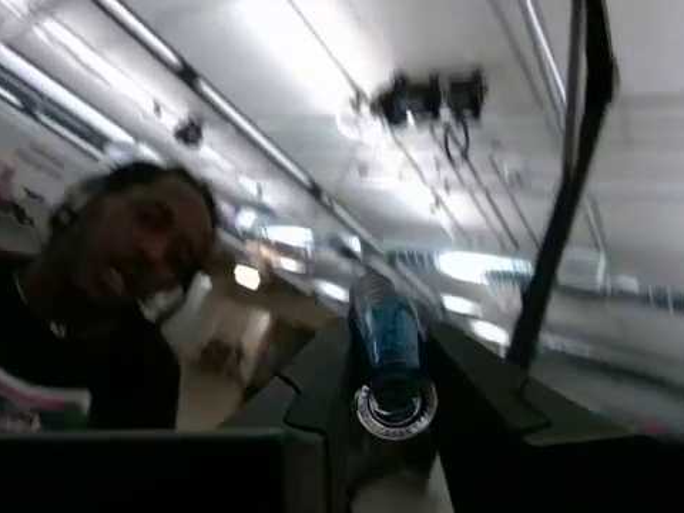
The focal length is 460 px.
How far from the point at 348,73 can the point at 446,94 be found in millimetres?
486

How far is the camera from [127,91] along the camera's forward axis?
2.87 m

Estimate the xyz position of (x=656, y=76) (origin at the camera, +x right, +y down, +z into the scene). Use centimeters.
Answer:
(114.5, -65.8, 166.9)

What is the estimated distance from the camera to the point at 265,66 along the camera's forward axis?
238.3cm

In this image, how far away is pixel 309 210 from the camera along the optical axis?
3557 millimetres

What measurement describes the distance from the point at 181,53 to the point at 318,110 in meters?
0.82

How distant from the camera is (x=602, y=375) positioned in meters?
4.00

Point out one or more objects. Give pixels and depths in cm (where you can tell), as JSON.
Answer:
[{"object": "blue-bodied nail polish bottle", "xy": [384, 331], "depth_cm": 9.4}, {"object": "dark shirt", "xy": [39, 356]}]

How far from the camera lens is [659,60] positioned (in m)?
1.61

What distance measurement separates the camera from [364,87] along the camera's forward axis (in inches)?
90.26

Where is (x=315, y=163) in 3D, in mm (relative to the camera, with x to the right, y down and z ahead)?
(-176, -618, 3052)

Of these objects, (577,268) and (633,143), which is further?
(577,268)

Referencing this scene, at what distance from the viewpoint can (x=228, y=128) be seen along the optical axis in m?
2.97

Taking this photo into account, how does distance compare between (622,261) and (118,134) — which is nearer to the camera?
(622,261)

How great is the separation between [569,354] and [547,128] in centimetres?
274.5

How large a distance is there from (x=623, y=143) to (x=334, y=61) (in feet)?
4.45

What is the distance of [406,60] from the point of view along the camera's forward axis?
205.0cm

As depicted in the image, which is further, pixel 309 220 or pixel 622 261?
pixel 309 220
